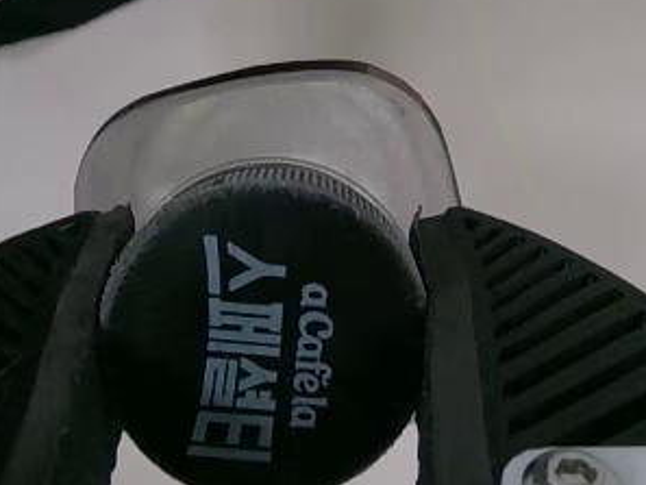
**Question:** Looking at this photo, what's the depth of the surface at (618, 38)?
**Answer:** It's 34.4 centimetres away.

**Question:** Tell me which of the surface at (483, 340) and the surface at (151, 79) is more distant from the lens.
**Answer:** The surface at (151, 79) sits farther back.

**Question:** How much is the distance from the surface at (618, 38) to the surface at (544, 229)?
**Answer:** Approximately 8.5 centimetres.

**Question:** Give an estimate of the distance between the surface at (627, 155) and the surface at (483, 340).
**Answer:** ~28.0 centimetres

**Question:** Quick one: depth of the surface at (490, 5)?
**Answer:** It's about 34.1 centimetres away.

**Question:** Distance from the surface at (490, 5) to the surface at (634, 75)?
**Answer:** About 6.6 centimetres.

